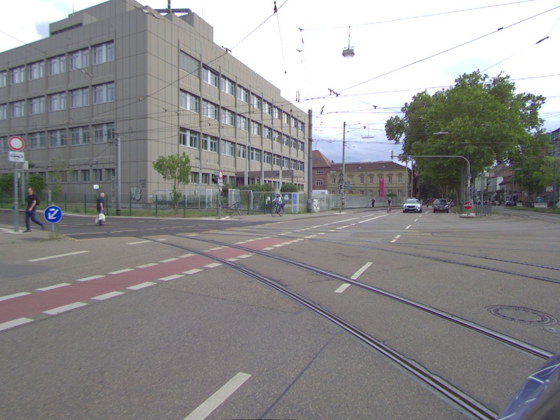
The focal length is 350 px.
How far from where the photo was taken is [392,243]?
11721 millimetres

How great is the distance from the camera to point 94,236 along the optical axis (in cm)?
1241

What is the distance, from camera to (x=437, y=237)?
544 inches

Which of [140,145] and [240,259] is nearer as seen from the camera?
[240,259]

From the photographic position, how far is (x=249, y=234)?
14053 millimetres

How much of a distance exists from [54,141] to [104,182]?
41.5 feet

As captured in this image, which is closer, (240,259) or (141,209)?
(240,259)

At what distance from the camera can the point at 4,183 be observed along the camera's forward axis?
44628mm

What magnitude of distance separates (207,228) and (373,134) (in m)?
26.7

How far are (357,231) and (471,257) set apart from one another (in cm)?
655

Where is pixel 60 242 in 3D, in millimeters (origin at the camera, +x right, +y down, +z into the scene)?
(-6979, 1007, 10699)

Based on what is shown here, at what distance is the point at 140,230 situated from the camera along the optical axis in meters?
15.0

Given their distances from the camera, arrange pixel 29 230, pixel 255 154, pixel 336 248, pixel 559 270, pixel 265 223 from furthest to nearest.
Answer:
1. pixel 255 154
2. pixel 265 223
3. pixel 29 230
4. pixel 336 248
5. pixel 559 270

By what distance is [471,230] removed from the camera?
16.6 meters

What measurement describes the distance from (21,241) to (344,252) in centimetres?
1030

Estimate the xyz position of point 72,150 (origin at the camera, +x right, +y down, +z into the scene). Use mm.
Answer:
(-26515, -7324, 42880)

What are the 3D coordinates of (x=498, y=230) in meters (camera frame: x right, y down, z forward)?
(10.25, 0.92, 16.94)

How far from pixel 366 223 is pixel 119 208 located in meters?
23.0

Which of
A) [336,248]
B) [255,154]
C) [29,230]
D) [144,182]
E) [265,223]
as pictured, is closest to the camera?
[336,248]

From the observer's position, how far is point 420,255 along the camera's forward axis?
369 inches

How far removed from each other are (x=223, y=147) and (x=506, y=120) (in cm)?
3652

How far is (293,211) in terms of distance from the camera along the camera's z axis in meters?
32.1

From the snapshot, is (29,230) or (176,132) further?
(176,132)
